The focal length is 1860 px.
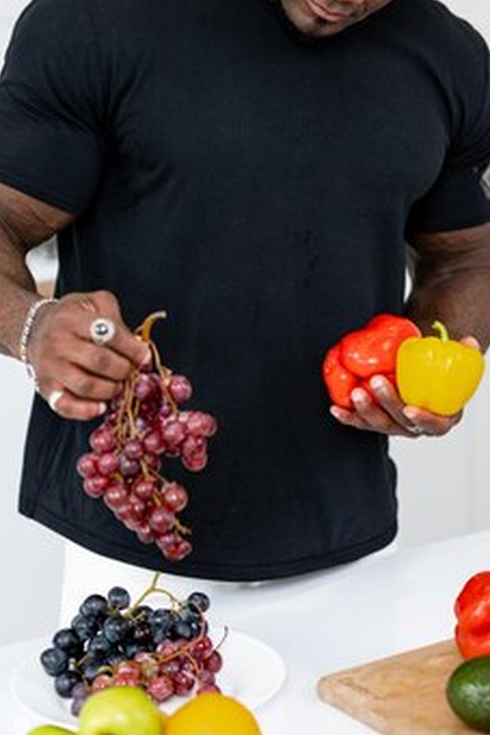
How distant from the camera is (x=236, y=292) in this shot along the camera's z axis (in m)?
2.10

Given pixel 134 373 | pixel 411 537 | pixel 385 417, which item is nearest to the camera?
pixel 134 373

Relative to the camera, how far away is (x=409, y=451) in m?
3.99

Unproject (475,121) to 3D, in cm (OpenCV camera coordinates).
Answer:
(29, -30, 228)

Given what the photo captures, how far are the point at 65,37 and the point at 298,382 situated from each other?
1.56 feet

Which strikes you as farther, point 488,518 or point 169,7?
point 488,518

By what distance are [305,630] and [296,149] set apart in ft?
1.77

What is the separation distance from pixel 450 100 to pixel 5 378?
1.45m

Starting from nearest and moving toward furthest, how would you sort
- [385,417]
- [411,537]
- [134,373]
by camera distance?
[134,373] → [385,417] → [411,537]

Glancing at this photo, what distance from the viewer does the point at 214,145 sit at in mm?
2065

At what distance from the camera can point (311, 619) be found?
2.00 m

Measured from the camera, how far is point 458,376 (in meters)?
1.96

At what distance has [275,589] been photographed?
2143 millimetres

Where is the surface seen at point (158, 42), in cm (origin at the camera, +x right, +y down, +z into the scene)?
(-10, -36, 206)

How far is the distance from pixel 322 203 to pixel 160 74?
0.24 meters

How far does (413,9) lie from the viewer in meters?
2.24

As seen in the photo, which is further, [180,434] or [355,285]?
[355,285]

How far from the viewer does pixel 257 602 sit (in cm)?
210

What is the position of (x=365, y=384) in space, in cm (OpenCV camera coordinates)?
(13, 2, 204)

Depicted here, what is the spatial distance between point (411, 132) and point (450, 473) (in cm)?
199

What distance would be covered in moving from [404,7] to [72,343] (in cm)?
79

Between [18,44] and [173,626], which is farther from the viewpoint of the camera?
[18,44]

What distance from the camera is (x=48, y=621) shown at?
11.9 feet
